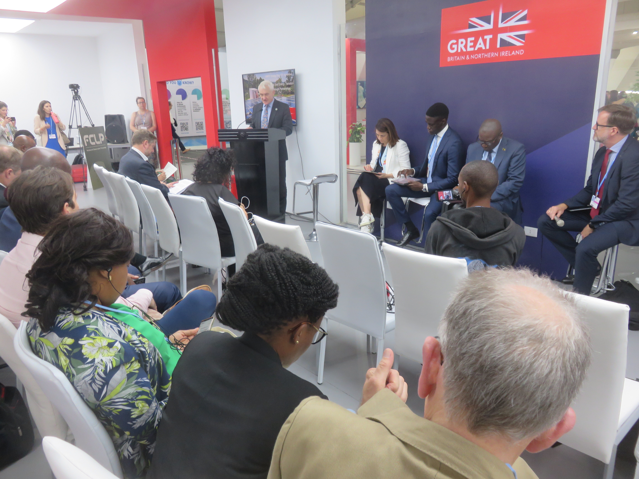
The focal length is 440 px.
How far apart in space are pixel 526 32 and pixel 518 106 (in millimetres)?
596

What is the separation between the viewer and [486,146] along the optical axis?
3848 millimetres

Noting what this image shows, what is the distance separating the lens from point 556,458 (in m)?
1.87

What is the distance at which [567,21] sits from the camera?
3.47 m

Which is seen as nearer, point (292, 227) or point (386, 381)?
point (386, 381)

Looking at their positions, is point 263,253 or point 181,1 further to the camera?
point 181,1

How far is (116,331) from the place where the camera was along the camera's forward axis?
119 cm

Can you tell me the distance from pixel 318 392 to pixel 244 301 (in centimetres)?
28

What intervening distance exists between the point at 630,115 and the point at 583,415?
2.53 meters

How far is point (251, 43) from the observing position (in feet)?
21.4

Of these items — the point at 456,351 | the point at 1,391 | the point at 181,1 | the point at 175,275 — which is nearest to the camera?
the point at 456,351

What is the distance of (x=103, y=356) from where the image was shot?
3.68ft

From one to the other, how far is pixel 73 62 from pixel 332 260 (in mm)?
12997

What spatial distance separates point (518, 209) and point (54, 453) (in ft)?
12.7

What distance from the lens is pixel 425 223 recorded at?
450 centimetres

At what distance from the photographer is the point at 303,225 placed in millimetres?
6039

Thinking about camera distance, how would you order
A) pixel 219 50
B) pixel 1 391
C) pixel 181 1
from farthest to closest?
pixel 219 50, pixel 181 1, pixel 1 391

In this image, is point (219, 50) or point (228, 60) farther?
point (219, 50)

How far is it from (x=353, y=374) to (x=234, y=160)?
202 cm

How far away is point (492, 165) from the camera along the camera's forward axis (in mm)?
2506

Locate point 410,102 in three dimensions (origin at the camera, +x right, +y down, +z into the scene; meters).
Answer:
(0.98, -1.48, 4.73)

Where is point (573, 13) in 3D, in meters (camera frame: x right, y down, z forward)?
(1.97, -1.76, 3.43)

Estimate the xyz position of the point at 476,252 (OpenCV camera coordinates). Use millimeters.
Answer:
(782, 65, 2197)
